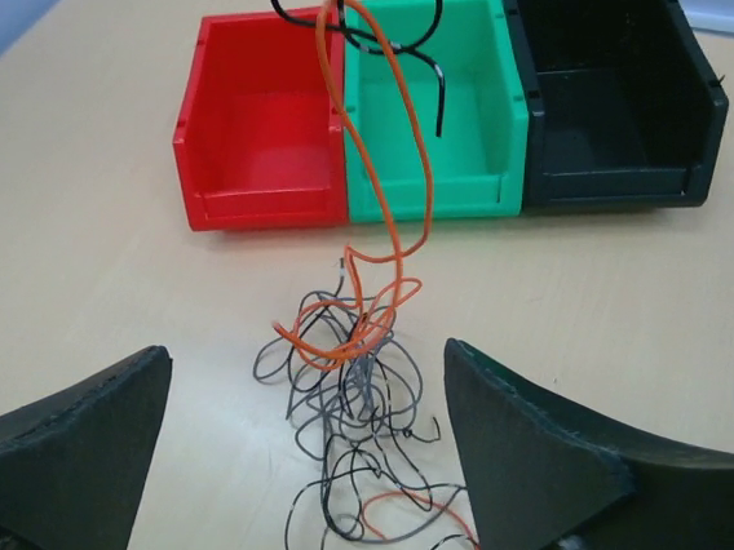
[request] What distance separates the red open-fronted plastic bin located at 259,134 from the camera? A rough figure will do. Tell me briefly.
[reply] Close to 18 inches.
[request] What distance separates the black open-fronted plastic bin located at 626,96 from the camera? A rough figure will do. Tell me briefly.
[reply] Close to 17 inches.
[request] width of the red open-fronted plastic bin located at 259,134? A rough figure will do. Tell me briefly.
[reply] Best guess: 5 inches.
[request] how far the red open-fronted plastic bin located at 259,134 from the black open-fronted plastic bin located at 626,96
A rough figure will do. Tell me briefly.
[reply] That's roughly 12 inches.
